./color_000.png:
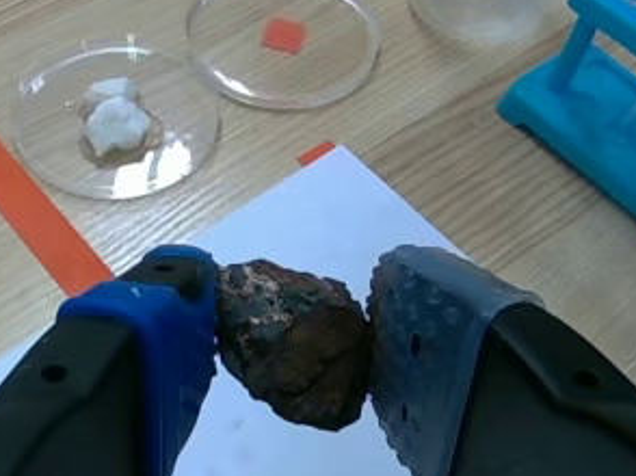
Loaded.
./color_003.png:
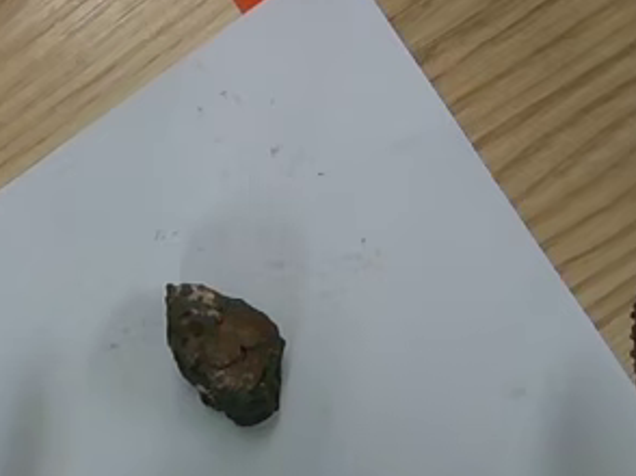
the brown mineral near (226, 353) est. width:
1.9 centimeters
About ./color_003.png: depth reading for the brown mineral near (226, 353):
14.4 centimeters
